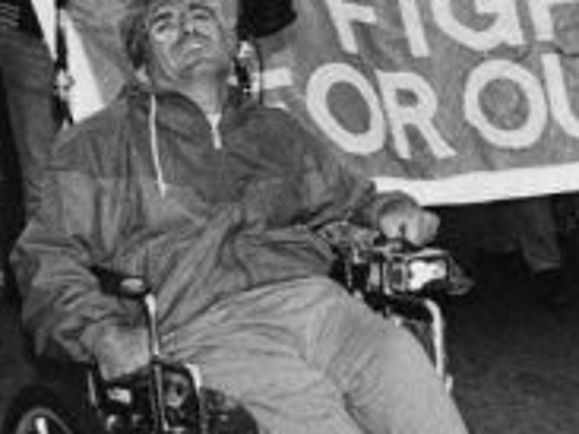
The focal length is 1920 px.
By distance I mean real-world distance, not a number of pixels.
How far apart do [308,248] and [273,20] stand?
3.36ft

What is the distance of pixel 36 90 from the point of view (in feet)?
21.4

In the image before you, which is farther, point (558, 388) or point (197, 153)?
point (558, 388)

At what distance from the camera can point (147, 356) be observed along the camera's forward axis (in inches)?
152

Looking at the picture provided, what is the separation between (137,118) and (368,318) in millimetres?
749

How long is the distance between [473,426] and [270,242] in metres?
1.55

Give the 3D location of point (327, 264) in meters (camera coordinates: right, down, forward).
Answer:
(0.09, 0.11, 4.51)

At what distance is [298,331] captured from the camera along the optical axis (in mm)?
4231

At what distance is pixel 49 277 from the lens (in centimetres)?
414

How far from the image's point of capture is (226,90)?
4665 millimetres

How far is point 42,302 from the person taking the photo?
4121 mm

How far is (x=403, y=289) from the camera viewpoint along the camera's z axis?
13.7 ft

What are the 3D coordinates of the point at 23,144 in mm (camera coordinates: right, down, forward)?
(-899, -248, 6536)

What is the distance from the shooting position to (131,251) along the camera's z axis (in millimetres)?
4374

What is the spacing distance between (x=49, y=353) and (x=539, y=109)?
3.20 metres

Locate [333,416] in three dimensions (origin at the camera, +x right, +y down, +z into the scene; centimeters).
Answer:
(9, 40, 385)

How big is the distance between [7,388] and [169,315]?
6.84 ft

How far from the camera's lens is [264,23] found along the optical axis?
209 inches

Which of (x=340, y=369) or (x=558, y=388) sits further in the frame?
(x=558, y=388)

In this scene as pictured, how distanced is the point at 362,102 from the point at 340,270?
2354mm
